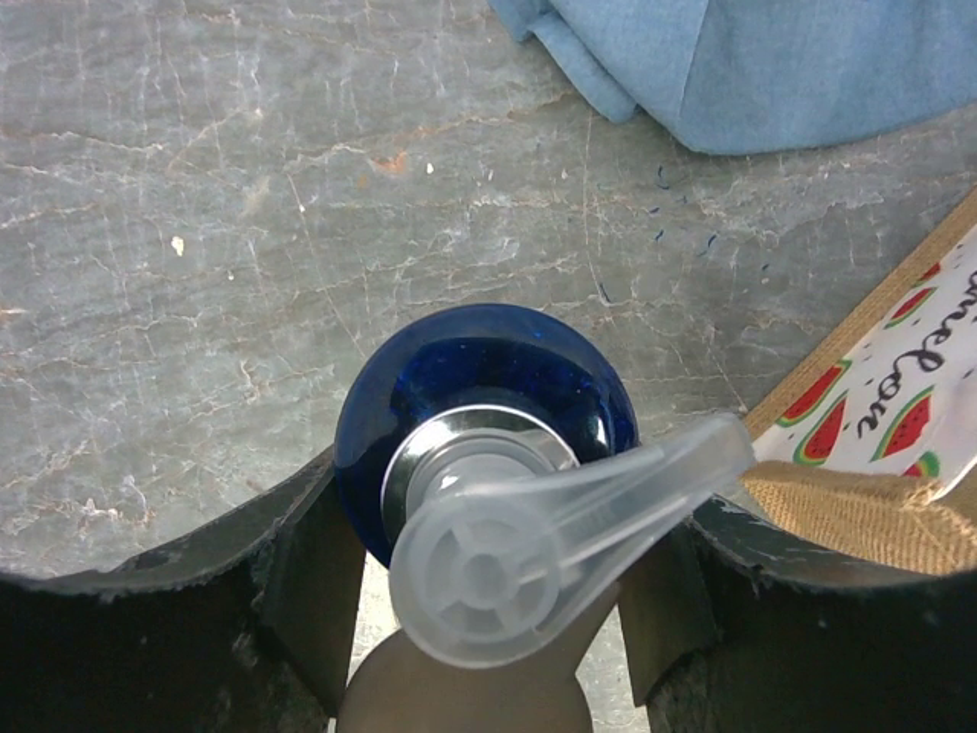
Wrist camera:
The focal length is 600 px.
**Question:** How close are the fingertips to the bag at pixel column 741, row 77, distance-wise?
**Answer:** 24.7 centimetres

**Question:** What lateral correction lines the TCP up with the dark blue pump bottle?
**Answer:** right 0.6 centimetres

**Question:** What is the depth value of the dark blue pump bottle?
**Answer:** 12.7 centimetres

